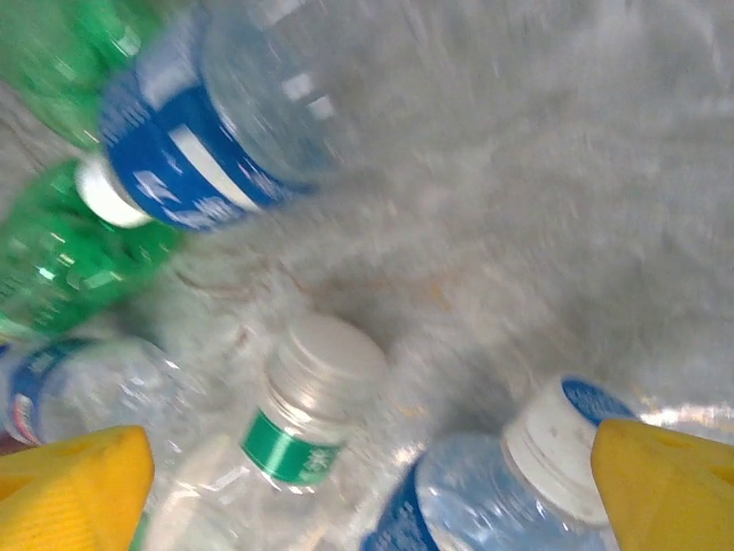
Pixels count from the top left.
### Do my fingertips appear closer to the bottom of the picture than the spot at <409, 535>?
no

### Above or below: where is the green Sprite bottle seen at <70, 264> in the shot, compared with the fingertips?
above

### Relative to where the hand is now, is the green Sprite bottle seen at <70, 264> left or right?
left

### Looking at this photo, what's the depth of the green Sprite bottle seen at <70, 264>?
180 mm

